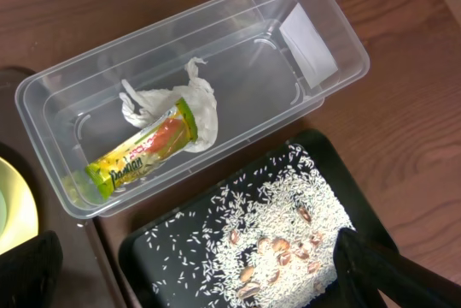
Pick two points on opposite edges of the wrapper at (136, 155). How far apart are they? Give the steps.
Actual size ≈ 13.1 cm
Endpoints: (95, 185), (192, 116)
Apparent size = sqrt((192 - 95)^2 + (185 - 116)^2) = 119 px
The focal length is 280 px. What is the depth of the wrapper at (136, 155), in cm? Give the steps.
Depth = focal length * actual size / apparent size = 280 * 13.1 / 119 = 30.8 cm
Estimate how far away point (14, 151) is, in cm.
32.4
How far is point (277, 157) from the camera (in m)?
0.35
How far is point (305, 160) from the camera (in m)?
0.35
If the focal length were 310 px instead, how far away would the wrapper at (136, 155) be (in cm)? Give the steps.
Depth = focal length * actual size / apparent size = 310 * 13.1 / 119 = 34.1 cm
